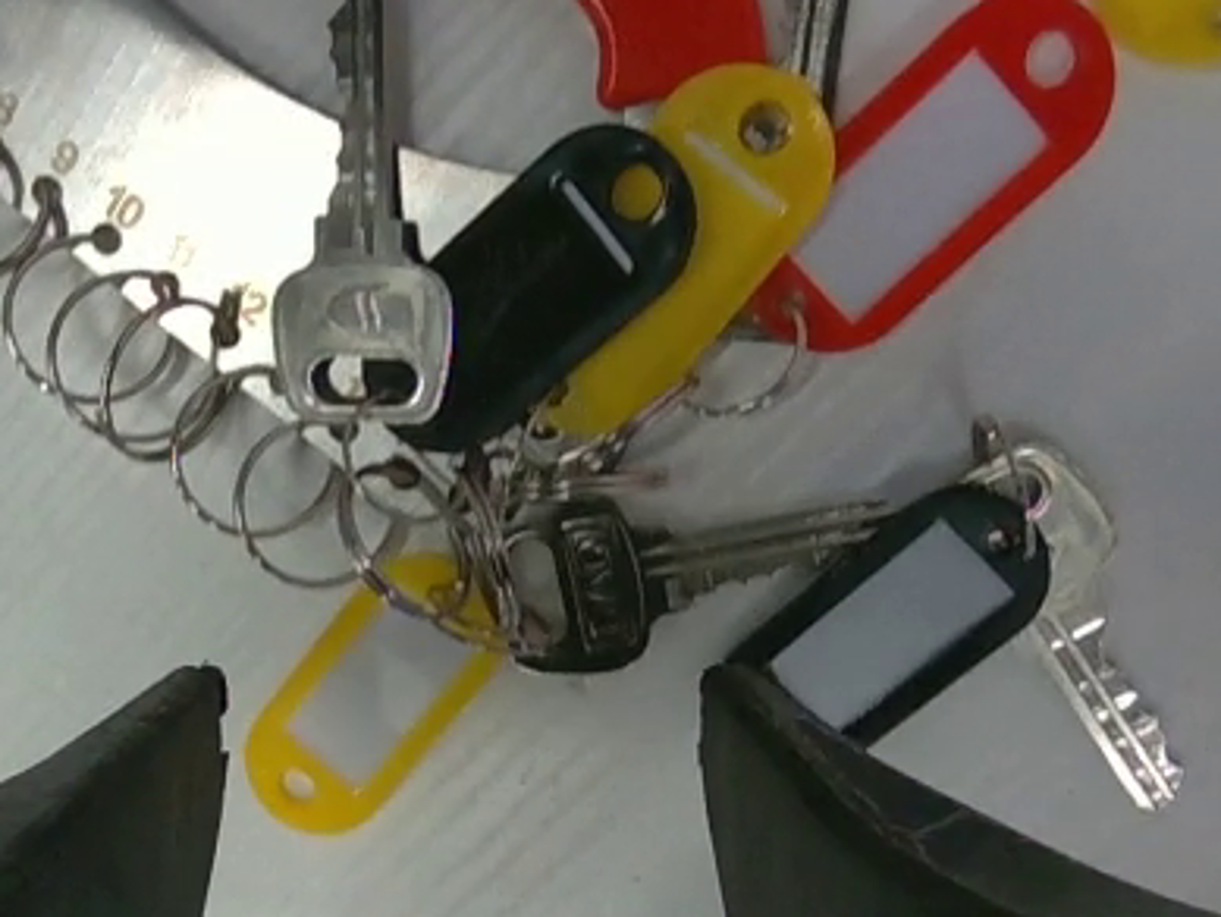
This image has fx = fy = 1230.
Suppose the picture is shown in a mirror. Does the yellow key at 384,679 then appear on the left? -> no
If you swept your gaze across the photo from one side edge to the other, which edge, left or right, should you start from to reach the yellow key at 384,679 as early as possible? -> left
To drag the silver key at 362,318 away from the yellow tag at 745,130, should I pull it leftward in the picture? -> yes
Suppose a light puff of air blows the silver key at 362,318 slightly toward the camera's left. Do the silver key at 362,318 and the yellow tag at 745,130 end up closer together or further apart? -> further apart
